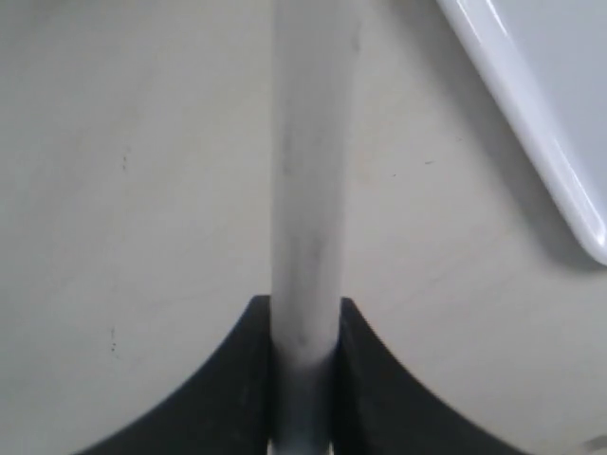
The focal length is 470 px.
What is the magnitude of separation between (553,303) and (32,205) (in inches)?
11.20

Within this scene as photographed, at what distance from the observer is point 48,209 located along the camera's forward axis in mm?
257

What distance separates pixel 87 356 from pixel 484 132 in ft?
0.880

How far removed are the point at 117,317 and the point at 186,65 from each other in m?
0.158

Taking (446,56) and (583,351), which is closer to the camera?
(446,56)

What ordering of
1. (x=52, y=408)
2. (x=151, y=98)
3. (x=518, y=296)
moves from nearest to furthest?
(x=151, y=98)
(x=518, y=296)
(x=52, y=408)

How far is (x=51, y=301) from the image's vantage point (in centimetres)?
28.3

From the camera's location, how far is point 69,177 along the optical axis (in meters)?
0.247

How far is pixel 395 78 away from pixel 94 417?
0.968 feet

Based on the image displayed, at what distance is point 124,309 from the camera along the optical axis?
0.280 metres

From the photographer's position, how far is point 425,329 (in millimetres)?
265

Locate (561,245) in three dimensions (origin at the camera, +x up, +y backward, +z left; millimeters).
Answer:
(-20, -236, -130)

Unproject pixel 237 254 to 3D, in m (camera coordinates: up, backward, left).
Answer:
(-0.027, -0.257, 0.035)

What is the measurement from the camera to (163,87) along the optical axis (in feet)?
0.731

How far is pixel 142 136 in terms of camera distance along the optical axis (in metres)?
0.234

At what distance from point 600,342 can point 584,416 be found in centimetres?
5.6

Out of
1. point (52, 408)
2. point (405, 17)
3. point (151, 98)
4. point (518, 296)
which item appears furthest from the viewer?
point (52, 408)

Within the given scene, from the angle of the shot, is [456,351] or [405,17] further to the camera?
[456,351]

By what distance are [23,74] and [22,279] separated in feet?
0.400

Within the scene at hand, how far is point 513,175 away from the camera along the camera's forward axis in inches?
8.81

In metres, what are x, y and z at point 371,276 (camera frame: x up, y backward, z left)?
(-0.038, -0.254, -0.038)

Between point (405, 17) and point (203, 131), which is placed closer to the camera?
point (405, 17)

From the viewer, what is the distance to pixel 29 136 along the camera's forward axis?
24.0cm
